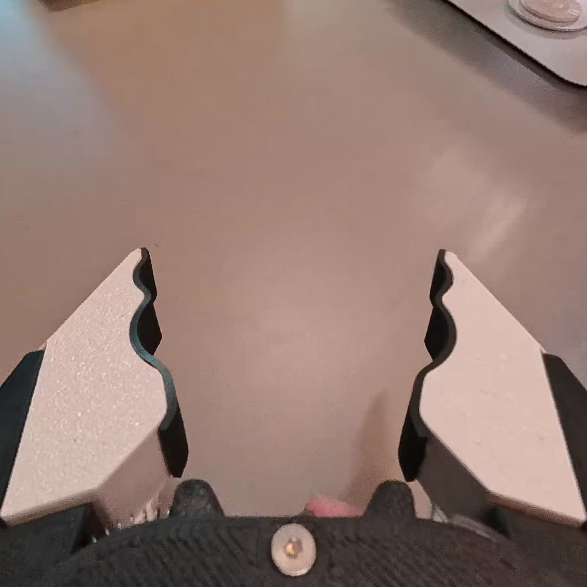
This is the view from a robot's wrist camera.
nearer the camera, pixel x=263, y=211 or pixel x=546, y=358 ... pixel x=546, y=358
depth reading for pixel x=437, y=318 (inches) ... 4
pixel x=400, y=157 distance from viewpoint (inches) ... 11
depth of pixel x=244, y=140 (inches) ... 11
